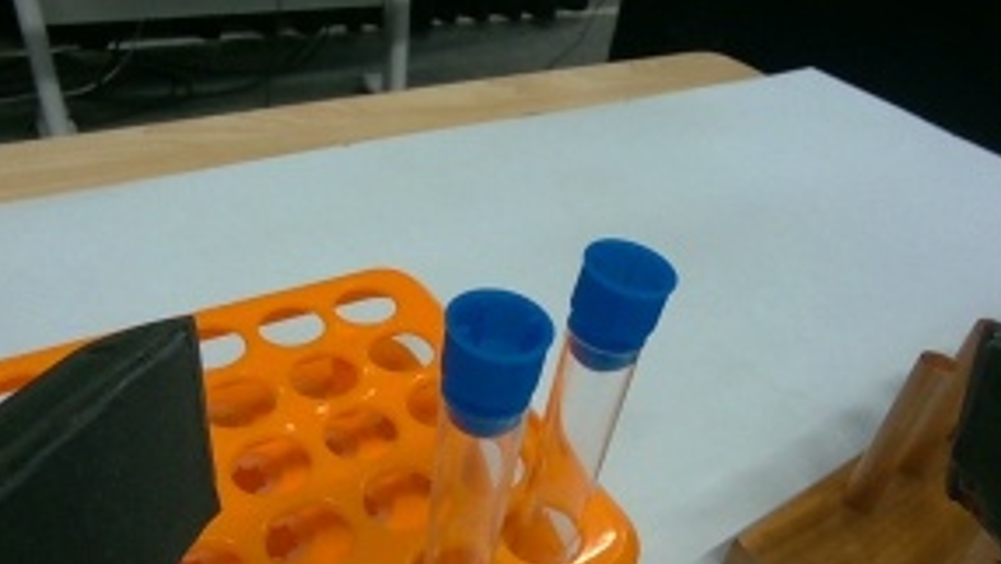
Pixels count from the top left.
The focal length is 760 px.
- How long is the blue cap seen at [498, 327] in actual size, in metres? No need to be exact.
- I'd put the blue cap seen at [498, 327] at 0.02 m.
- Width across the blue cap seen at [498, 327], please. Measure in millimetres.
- Somewhere near 14 mm.
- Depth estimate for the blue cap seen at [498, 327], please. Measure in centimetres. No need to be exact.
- 11 cm or so.
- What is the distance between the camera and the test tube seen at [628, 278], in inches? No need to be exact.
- Looks like 5 in.
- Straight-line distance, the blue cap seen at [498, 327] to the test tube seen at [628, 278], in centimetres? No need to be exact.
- About 3 cm apart.
